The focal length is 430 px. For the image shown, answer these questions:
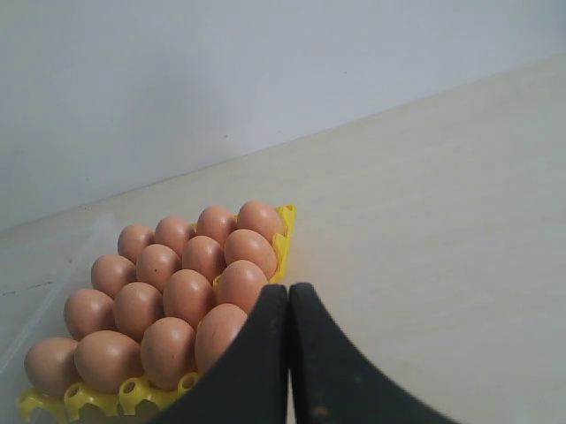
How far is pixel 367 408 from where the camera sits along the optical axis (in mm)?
63

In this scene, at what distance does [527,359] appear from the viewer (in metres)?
0.284

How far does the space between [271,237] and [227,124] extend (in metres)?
0.331

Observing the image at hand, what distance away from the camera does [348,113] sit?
68.4 cm

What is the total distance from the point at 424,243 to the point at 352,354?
0.345 m

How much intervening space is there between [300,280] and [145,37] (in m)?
0.418

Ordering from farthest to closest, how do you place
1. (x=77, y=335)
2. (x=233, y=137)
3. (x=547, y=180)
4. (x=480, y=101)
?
(x=233, y=137), (x=480, y=101), (x=547, y=180), (x=77, y=335)

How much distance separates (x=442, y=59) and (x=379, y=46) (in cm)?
9.7

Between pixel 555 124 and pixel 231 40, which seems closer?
pixel 555 124

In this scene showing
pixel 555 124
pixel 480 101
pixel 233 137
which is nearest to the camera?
pixel 555 124

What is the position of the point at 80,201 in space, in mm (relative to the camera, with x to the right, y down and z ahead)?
(-347, 12, 756)

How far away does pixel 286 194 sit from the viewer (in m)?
0.563

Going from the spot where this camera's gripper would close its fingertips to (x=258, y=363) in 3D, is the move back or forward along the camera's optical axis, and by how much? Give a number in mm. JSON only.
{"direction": "back", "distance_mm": 42}

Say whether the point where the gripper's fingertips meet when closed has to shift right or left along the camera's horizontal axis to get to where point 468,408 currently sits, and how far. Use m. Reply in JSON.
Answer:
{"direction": "right", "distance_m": 0.113}

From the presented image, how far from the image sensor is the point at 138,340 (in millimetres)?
355

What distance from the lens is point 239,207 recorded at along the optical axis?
573mm

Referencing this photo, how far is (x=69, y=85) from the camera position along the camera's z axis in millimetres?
649

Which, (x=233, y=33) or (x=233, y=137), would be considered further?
(x=233, y=137)

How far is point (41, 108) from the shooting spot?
667 millimetres

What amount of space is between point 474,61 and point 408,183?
10.86 inches

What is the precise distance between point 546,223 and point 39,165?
2.340 feet

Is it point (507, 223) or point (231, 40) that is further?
point (231, 40)

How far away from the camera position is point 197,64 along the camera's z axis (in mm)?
637

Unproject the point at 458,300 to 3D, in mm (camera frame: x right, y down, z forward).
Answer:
(137, 82, 340)

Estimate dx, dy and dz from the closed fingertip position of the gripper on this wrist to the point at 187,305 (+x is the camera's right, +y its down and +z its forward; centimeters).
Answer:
(-7.5, 5.3, 22.2)

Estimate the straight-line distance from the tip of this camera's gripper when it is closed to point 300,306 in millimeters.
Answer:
21

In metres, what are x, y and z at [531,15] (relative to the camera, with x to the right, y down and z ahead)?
(0.349, -0.251, 0.615)
